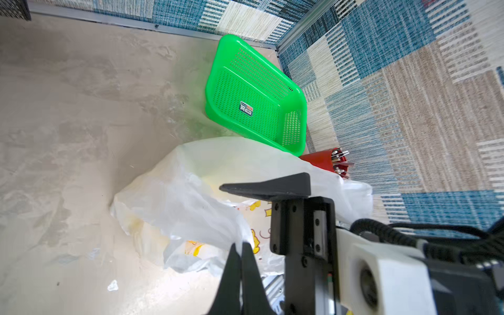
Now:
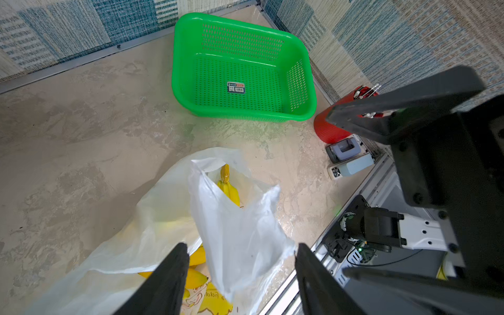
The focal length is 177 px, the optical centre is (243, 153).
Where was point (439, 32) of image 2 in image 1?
[390, 133]
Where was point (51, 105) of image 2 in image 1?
[74, 48]
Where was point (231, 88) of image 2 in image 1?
[242, 107]
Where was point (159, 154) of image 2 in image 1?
[167, 139]
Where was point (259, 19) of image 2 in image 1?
[274, 61]
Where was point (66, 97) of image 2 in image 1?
[92, 48]
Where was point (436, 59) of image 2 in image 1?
[384, 149]
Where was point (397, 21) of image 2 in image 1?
[368, 114]
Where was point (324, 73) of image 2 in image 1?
[309, 126]
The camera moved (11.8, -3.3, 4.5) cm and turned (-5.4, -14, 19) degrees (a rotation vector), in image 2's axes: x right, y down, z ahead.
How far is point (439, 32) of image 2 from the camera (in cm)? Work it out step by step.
In image 1: (390, 133)
Lens distortion: small, but non-square pixels can throw off triangulation
Depth by eye ≈ 40.9 cm
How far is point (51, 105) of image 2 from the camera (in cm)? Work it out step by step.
In image 1: (74, 48)
Lens distortion: small, but non-square pixels can throw off triangulation
Depth by eye ≈ 40.2 cm
